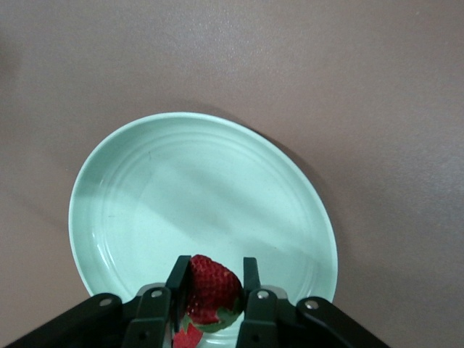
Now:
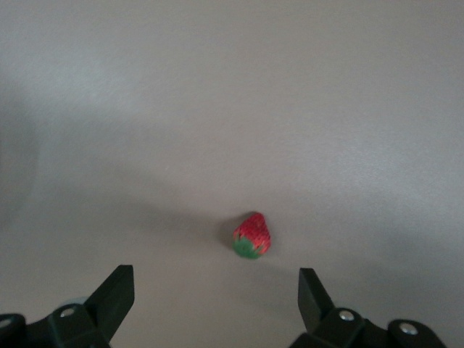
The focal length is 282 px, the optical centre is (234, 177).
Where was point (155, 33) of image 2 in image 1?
out of view
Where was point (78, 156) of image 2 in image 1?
[442, 337]
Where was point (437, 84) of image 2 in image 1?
out of view
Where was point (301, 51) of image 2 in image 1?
out of view
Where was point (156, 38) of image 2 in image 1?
out of view
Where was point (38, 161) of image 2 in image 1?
[387, 322]
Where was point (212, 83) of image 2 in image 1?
out of view
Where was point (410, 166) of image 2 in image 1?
out of view
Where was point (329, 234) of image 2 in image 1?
out of view
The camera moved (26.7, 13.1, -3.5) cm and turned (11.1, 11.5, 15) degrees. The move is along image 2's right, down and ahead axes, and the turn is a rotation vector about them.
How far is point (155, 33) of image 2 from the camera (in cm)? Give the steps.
Same point in image 1: out of view, so can't triangulate
Estimated depth ≈ 22.8 cm
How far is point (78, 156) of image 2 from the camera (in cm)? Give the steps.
Same point in image 1: (442, 337)
Lens distortion: small
Without the rotation = (442, 337) rotated by (-11.1, -11.5, -15) degrees = (421, 335)
Disparity in x = 421 - 78 = 343 px
Pixels from centre = 421 - 234 = 187 px
Depth = (focal length · move right - pixels from centre · move ahead) / disparity = (282 · 26.7 - 187 · (-3.5)) / 343 = (7529.4 - (-654.5)) / 343 = 8183.9 / 343 = 23.9 cm
